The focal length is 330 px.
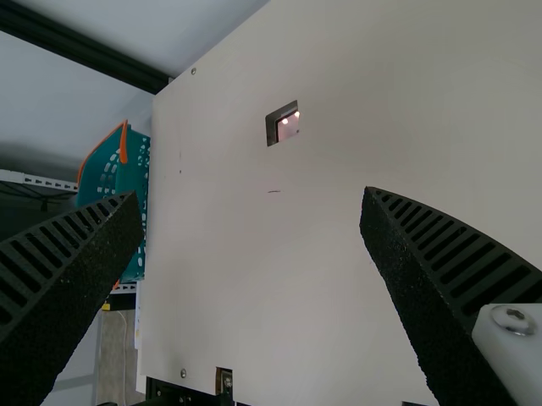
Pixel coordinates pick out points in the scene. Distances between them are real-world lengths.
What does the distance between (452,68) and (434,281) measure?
32.8 cm

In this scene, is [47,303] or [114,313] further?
[114,313]

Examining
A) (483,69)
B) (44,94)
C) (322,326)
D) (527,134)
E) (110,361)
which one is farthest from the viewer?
(110,361)

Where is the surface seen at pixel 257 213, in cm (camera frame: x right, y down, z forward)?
(-2.2, 1.6, 48.7)

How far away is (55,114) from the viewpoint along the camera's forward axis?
0.942 m

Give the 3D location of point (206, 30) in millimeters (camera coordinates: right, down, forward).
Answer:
(-131, -345, 658)

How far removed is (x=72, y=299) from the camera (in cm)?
7.7

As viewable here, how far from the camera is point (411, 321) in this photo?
0.082 m

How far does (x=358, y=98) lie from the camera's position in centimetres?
39.5

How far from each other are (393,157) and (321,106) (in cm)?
12.8

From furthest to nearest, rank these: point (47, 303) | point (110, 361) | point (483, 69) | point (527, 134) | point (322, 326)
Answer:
point (110, 361), point (322, 326), point (483, 69), point (527, 134), point (47, 303)

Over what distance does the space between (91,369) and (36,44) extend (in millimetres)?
2558

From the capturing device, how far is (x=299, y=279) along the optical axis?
41.7 cm

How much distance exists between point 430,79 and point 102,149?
824 millimetres

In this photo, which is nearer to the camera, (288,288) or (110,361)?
(288,288)

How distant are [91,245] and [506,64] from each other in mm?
357

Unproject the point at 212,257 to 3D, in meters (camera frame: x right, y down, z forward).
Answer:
(-0.096, 0.090, 0.544)

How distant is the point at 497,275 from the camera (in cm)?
6.7

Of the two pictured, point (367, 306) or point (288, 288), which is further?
point (288, 288)

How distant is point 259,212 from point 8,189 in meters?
1.104

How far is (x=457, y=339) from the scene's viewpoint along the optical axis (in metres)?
0.062

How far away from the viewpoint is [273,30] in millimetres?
518

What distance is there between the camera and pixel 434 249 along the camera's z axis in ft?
0.257
